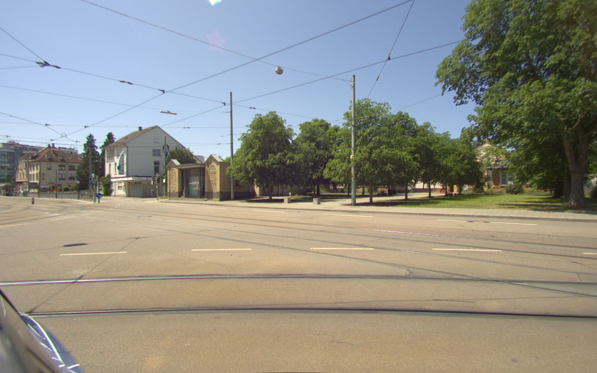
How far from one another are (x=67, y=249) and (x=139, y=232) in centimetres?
343

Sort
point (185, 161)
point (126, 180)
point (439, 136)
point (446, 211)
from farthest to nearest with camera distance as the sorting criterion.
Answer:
point (126, 180)
point (185, 161)
point (439, 136)
point (446, 211)

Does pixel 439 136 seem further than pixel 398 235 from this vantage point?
Yes

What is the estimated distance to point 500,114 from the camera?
54.1 ft

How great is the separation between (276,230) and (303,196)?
123 ft

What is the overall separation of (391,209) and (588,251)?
16485 mm

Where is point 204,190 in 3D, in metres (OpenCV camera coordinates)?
(-11.42, 0.60, 39.52)

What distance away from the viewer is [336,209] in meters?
24.1

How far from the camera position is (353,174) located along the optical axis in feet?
82.1

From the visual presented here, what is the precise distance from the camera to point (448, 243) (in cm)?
869

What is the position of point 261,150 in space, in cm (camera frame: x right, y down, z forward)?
(-338, -354, 3197)

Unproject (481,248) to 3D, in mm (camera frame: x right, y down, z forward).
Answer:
(4867, 1591, 8031)

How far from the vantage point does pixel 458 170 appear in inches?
1454

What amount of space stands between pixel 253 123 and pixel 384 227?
22336 mm

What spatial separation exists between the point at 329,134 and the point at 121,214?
105 feet

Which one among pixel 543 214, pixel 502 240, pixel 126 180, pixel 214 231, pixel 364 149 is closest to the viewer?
pixel 502 240

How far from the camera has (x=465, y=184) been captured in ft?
145

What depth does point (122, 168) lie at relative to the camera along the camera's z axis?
59.2 meters

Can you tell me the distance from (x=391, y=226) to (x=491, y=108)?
9.32 metres

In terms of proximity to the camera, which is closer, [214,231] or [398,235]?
[398,235]

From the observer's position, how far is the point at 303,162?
103 feet

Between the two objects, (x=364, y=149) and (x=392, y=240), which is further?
(x=364, y=149)

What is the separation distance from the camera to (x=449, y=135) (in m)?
46.2
